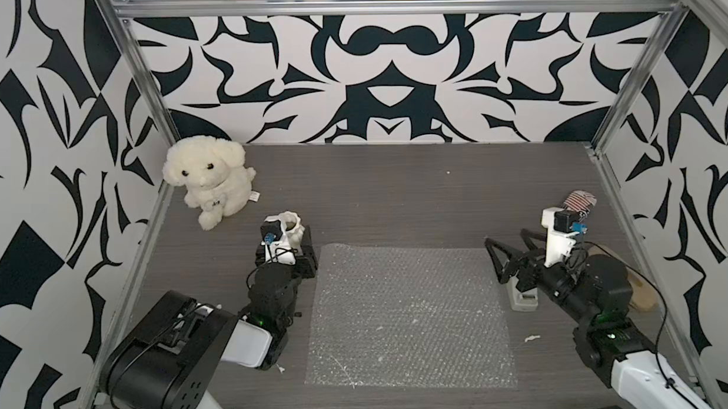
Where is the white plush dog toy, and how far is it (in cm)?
(213, 175), 95.0 cm
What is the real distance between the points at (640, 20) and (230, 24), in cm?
91.8
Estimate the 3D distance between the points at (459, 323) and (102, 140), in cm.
84.6
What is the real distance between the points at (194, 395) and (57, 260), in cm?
52.7
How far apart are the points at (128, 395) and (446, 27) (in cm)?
90.4
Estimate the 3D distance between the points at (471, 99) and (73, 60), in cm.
89.0
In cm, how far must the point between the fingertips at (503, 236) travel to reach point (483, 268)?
20.2
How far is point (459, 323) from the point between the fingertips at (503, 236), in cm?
22.2
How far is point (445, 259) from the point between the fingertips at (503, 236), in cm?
22.3
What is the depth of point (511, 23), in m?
1.005
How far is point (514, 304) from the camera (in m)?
0.924
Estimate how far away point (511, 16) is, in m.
0.988
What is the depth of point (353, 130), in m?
1.246
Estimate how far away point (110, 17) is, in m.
0.947
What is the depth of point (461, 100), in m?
1.167
